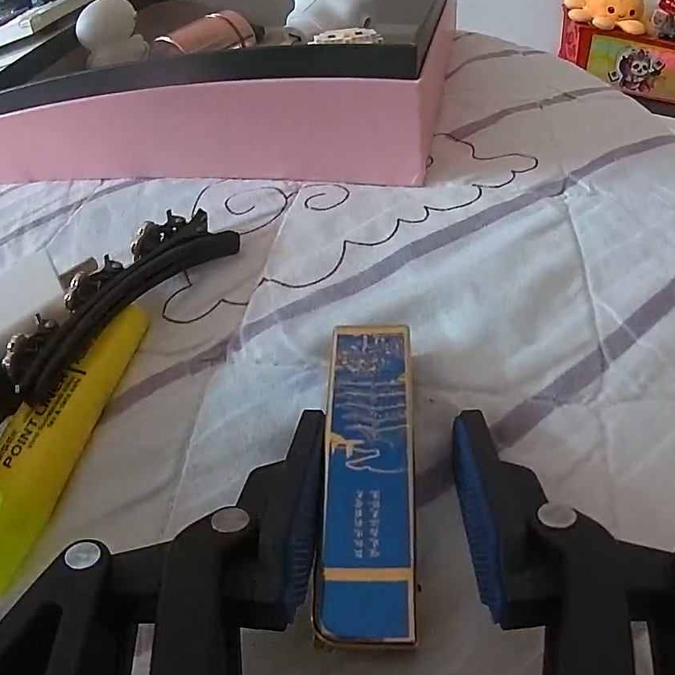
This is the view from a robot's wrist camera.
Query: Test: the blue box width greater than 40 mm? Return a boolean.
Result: false
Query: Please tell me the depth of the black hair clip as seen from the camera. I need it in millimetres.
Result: 141 mm
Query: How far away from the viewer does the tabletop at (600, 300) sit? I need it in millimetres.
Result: 146 mm
